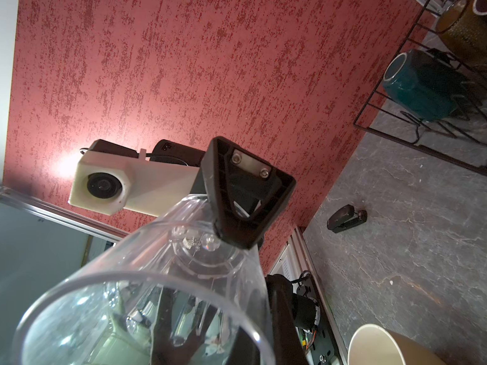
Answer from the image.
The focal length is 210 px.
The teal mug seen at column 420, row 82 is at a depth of 34.1 cm.
